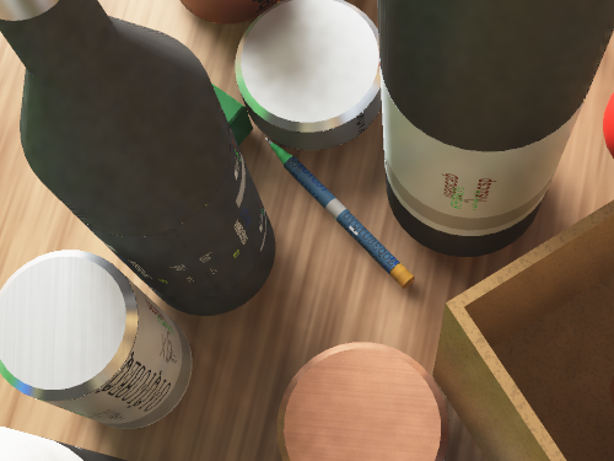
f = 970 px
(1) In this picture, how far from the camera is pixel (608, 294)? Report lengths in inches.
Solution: 20.4 inches
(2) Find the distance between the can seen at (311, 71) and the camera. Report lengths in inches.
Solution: 21.1 inches
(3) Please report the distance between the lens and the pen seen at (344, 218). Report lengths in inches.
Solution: 21.2 inches
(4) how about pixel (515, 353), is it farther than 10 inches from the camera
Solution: Yes
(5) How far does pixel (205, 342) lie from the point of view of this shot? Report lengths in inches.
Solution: 21.0 inches
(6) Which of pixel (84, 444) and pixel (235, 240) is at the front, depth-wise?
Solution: Pixel (235, 240)
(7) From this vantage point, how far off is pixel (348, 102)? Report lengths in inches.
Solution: 20.9 inches
